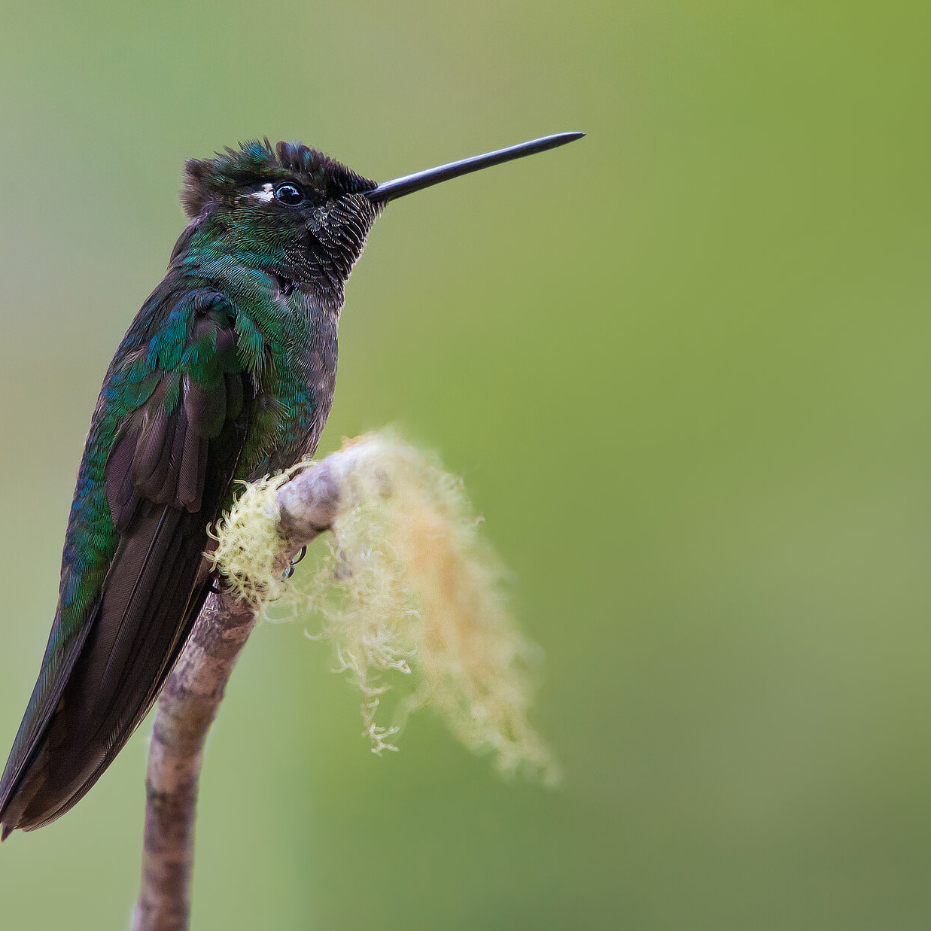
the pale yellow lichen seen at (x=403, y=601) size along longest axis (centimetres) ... 4.9
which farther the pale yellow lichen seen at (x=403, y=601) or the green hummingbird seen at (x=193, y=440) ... green hummingbird
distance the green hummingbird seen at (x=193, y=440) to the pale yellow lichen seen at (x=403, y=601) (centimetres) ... 4.6
